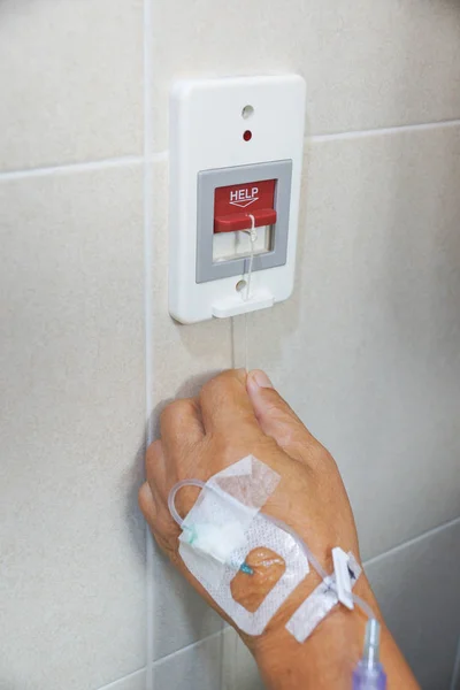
Q1. To grasp the white plastic housing, what opening width is needed? In inches, please.
A1. approx. 2.3 in

Q2. The medical tape at 237,538 — how wide is it in reality? In inches, please.
A2. approx. 2.0 in

Q3. What's your best estimate of how long the white plastic housing is? In inches, please.
A3. approx. 4.4 in

Q4. How far back from the lens is the medical tape at 237,538? In inches, please.
A4. approx. 23.6 in

